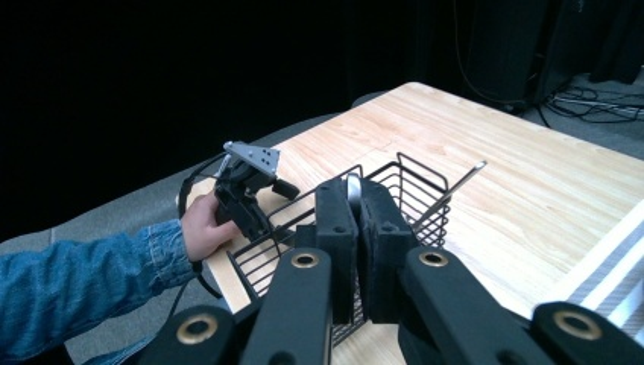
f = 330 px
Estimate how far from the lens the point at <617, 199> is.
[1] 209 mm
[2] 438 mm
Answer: 2
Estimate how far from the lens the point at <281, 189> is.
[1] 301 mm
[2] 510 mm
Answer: 2
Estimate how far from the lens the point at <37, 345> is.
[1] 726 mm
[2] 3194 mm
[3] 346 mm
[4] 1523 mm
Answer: 3
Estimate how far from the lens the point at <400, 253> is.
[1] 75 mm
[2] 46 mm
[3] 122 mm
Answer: 1
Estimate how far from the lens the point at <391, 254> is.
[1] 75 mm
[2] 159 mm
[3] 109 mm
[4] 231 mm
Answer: 1
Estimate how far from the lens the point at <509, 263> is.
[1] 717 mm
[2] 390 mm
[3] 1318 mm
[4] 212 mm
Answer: 2
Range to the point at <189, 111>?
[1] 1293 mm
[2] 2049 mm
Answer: 1
